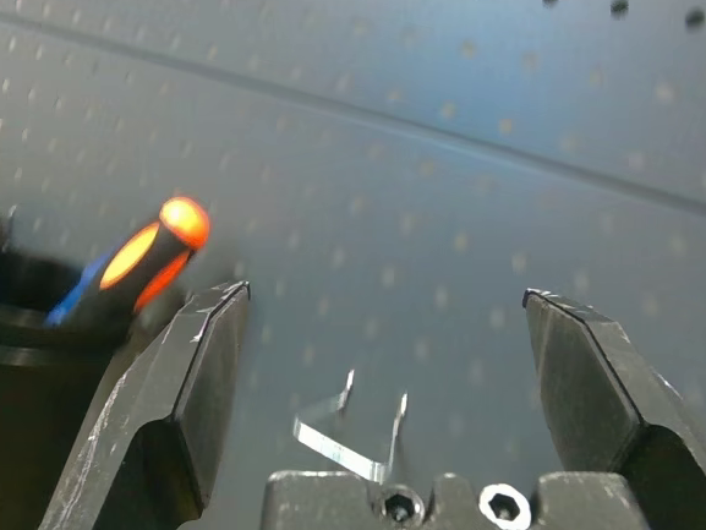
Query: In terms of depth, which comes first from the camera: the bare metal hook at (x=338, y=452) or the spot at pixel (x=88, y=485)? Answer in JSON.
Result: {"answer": "spot at pixel (x=88, y=485)"}
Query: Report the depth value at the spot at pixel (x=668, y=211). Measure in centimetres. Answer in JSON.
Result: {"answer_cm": 18.0}
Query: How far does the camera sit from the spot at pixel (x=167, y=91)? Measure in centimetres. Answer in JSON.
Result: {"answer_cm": 26.4}
